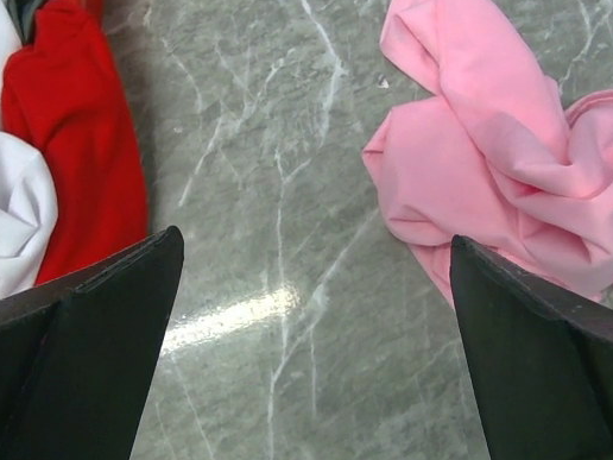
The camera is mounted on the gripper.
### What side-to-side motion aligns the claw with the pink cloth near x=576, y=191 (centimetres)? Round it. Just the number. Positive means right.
+13

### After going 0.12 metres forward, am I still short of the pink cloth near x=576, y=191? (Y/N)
N

